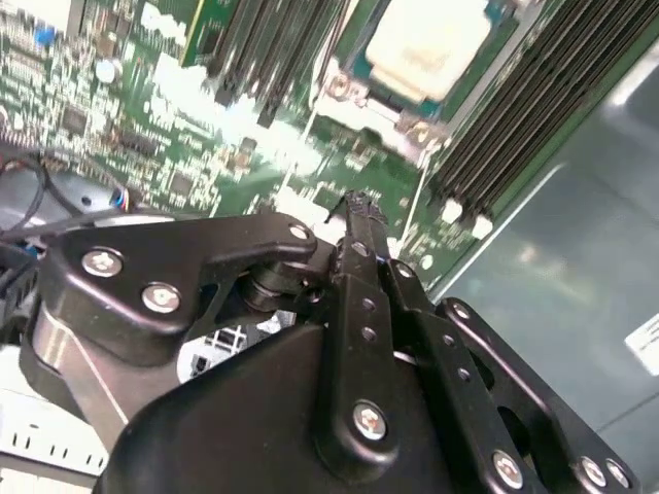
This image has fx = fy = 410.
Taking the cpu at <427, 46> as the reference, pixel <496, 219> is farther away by 6 cm.
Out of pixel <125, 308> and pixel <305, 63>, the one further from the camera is pixel <305, 63>.
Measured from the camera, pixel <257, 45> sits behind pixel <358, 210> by 3 cm.
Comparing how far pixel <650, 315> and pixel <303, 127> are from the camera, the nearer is pixel <303, 127>.
